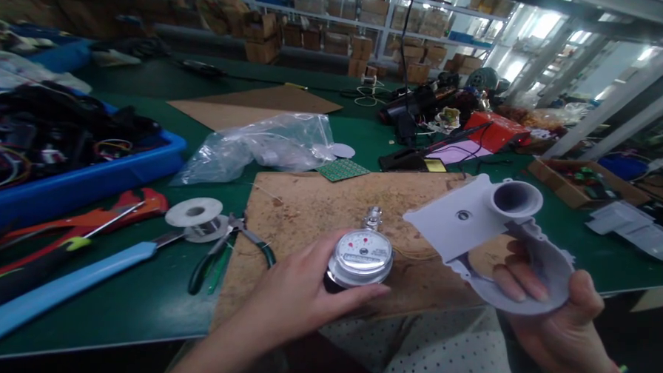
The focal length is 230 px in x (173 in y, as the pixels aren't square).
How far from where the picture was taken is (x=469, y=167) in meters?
0.540

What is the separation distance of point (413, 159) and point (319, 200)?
23.4 centimetres

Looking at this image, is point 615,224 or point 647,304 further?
point 647,304

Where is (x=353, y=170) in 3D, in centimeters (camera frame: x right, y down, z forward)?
(5.0, -4.3, 48.0)

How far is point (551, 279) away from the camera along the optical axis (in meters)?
0.174

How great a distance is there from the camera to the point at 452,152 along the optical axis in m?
0.577

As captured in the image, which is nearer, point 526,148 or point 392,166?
point 392,166

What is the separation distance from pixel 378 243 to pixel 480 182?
0.470ft

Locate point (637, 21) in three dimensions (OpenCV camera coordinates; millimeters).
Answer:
(819, -596, 400)

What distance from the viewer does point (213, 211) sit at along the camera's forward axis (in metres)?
0.358

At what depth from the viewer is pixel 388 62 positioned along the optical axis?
357.2cm

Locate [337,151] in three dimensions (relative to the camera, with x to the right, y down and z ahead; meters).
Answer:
(0.018, -0.116, 0.568)

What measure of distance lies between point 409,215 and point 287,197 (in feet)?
0.882

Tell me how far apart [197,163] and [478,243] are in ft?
1.573

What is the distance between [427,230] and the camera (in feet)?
0.627

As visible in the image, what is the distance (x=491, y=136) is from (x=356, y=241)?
60.9cm

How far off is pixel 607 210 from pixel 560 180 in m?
0.128

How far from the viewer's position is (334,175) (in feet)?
1.524

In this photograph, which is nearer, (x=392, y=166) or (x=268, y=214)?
(x=268, y=214)

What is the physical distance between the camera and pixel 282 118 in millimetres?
443

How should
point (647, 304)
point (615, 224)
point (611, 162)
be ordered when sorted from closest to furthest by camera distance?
point (615, 224), point (611, 162), point (647, 304)

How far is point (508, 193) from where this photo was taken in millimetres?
156

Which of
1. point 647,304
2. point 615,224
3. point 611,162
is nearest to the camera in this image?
point 615,224
